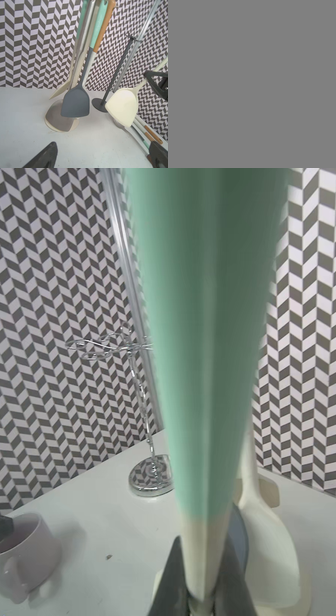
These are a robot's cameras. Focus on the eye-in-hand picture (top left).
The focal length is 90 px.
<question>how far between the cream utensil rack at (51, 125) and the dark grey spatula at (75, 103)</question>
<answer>~131 mm</answer>
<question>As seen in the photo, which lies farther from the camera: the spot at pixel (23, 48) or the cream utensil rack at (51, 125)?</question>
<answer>The spot at pixel (23, 48)</answer>
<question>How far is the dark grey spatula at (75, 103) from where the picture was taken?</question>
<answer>~317 mm</answer>
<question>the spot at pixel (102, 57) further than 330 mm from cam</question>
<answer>Yes</answer>
